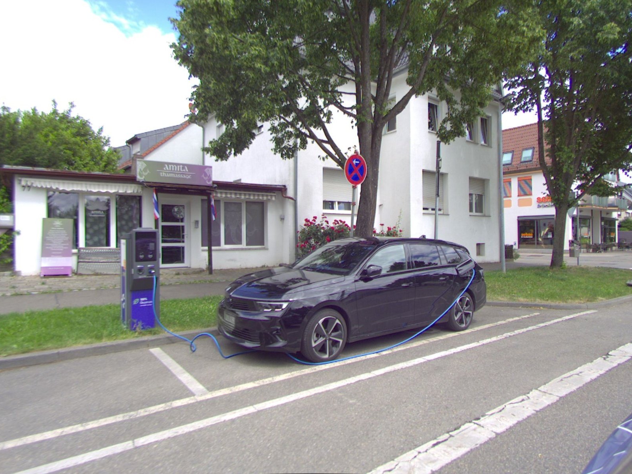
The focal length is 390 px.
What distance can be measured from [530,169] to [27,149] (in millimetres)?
34671

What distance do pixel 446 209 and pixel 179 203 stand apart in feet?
35.7

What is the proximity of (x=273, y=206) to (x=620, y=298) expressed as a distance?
403 inches

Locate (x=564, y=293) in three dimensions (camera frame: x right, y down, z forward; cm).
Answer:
(592, 129, 936)

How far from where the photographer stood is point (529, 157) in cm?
3399

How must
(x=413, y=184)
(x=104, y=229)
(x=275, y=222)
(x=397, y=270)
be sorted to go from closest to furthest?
(x=397, y=270)
(x=104, y=229)
(x=275, y=222)
(x=413, y=184)

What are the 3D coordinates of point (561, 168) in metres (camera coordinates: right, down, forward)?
(10.79, -2.89, 17.21)

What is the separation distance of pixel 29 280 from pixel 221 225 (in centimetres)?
559

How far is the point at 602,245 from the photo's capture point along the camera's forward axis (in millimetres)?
33351

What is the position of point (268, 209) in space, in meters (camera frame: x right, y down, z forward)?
(-1.69, -0.96, 14.10)

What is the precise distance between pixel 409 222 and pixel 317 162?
4231 mm

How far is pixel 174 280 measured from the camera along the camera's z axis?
1007cm

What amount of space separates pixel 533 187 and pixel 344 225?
88.3ft

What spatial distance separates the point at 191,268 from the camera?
39.1 ft

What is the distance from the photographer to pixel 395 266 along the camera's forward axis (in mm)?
6124

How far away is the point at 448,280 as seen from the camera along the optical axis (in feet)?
19.3

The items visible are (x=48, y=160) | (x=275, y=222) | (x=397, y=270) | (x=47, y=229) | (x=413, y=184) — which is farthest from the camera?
(x=48, y=160)

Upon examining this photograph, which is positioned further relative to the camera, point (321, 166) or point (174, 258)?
point (321, 166)

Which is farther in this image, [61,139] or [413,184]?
[61,139]

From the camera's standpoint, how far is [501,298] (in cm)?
868

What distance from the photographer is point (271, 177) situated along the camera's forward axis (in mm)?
15112

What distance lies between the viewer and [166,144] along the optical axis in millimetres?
27276
